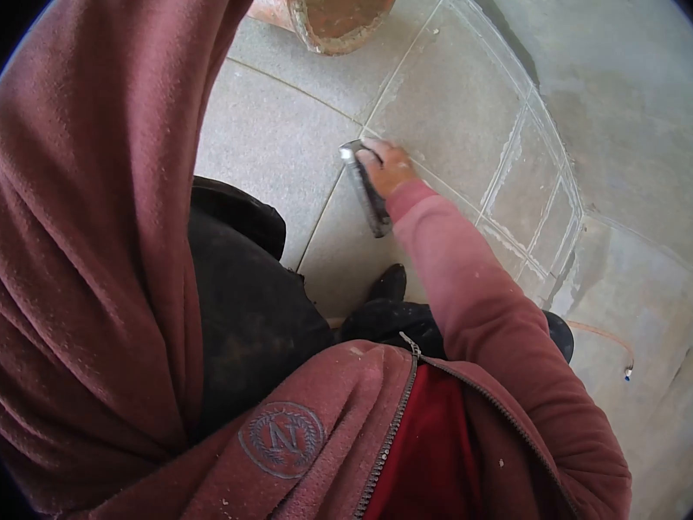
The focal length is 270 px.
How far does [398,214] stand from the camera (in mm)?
353

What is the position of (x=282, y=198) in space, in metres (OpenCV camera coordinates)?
(-0.102, -0.097, 0.410)

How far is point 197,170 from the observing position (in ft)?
1.101

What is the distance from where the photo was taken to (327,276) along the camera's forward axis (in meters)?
0.506

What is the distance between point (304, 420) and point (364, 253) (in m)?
0.430

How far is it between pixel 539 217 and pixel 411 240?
2.576 feet

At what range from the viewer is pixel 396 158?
346mm

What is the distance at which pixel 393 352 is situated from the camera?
7.96 inches

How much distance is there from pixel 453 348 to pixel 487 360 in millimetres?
53

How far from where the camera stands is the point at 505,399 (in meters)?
0.133

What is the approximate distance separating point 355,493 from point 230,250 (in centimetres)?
13.3

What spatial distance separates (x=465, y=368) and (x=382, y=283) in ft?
1.262

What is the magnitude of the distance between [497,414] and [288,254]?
0.394m

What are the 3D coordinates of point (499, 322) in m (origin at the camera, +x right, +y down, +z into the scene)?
(0.152, 0.063, 0.230)

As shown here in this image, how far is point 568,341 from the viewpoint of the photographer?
267 mm

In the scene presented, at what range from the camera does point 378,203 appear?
0.415 metres

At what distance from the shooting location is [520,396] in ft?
0.517

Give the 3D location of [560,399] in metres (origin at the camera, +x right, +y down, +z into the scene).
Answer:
(0.159, 0.105, 0.130)
